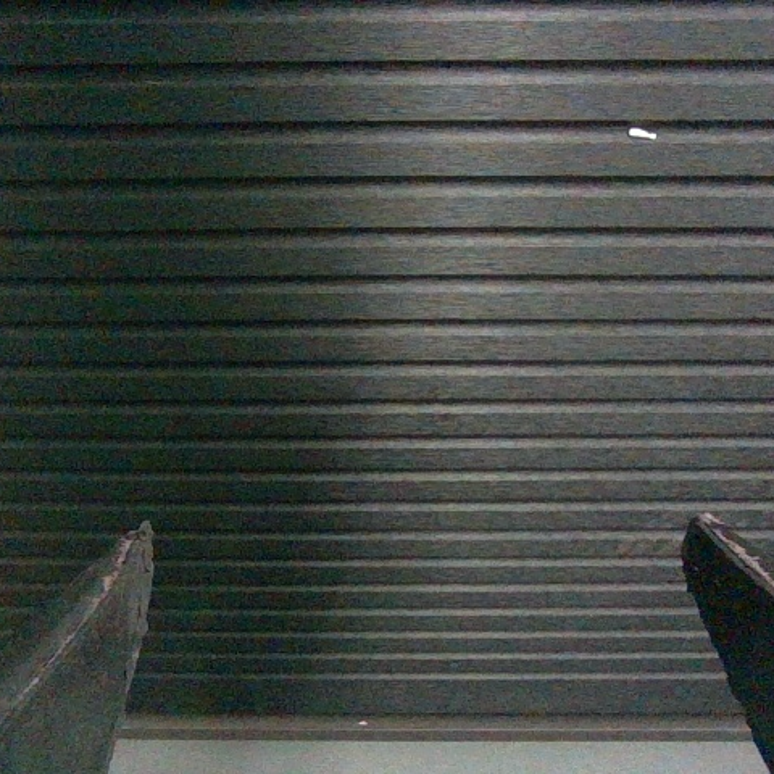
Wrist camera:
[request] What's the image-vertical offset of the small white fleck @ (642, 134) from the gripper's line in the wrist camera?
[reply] up 30 mm
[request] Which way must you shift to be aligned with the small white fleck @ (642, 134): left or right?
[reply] right
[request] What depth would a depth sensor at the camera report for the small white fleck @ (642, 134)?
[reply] 276 mm
